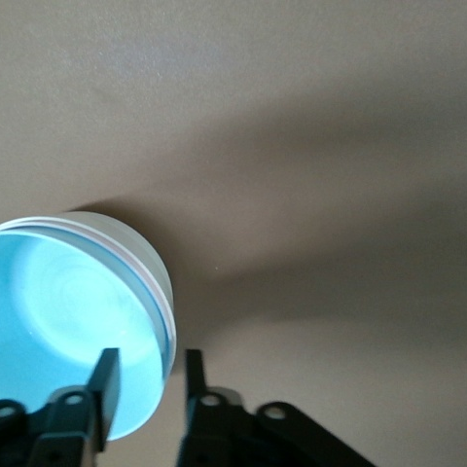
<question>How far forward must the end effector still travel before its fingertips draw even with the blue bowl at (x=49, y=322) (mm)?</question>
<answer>About 65 mm.</answer>
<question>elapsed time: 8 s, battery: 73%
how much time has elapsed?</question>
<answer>8 seconds have elapsed.</answer>
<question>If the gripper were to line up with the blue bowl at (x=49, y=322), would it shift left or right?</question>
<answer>Left.</answer>
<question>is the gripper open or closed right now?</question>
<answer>it's open</answer>
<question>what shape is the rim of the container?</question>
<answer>round</answer>
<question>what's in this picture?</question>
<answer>a round container with a light blue inside and a white outside sits on a plain greyish-brown surface, with black gripper fingers at the bottom edge.</answer>
